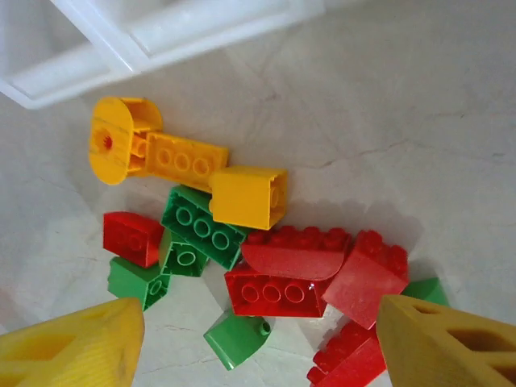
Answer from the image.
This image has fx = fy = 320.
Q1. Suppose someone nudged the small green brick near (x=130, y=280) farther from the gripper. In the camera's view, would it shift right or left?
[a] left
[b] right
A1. [a] left

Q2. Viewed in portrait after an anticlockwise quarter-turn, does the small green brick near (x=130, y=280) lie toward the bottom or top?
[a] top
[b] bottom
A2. [b] bottom

